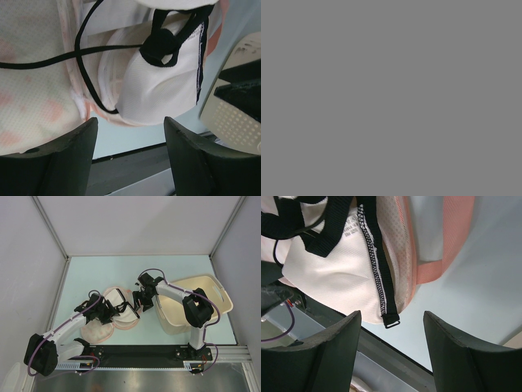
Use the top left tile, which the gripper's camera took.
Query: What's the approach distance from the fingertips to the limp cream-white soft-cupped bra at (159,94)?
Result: Roughly 31 mm.
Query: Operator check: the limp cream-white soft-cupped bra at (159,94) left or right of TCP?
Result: Confirmed: right.
